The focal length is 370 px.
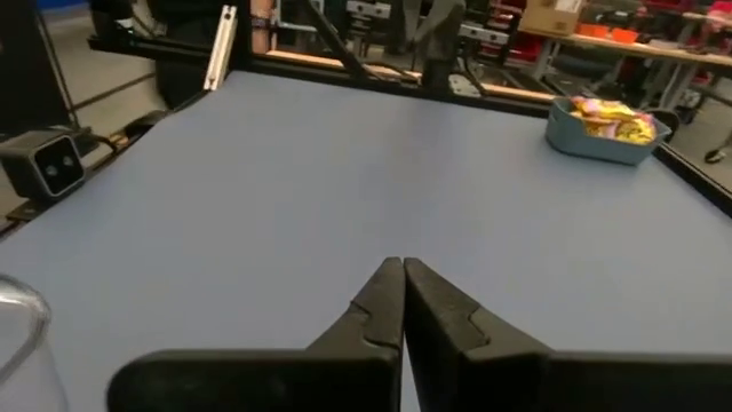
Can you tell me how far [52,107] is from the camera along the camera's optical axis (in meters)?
1.979

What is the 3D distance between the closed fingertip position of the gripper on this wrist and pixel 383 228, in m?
0.241

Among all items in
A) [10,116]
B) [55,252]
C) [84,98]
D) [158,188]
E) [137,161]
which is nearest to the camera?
[55,252]

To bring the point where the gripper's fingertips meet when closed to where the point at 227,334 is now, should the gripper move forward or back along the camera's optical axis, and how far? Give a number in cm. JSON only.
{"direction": "forward", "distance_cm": 12.7}

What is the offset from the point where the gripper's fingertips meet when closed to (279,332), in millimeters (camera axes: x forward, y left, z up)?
(134, 69, -64)

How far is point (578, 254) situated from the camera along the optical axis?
356 mm

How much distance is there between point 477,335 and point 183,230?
0.994ft

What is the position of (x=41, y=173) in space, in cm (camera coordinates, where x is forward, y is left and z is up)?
(30.0, 26.7, 2.8)

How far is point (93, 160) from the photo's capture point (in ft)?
1.258

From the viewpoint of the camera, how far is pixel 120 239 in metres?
0.292

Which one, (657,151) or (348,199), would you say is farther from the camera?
(657,151)

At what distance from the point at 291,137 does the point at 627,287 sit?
0.397 m

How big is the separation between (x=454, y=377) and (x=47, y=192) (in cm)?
37.7

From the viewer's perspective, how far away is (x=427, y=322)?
75mm

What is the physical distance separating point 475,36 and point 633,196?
0.297 metres

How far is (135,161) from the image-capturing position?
385 millimetres

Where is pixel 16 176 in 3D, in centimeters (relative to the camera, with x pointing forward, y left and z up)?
(29.6, 28.3, 2.4)

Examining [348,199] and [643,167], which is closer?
[348,199]

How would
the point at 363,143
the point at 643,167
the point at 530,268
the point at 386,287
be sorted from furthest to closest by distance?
the point at 643,167 > the point at 363,143 > the point at 530,268 > the point at 386,287

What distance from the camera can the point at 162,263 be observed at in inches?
10.92

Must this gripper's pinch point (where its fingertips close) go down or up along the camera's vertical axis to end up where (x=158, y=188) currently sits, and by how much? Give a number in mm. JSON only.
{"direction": "up", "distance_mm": 37}

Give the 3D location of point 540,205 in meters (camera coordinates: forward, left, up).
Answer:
(0.423, -0.196, 0.002)

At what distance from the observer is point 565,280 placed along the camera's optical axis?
323mm

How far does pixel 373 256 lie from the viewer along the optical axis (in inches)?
12.41

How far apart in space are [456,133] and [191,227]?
1.307 feet

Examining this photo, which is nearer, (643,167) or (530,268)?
(530,268)

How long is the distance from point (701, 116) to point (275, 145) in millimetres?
4642
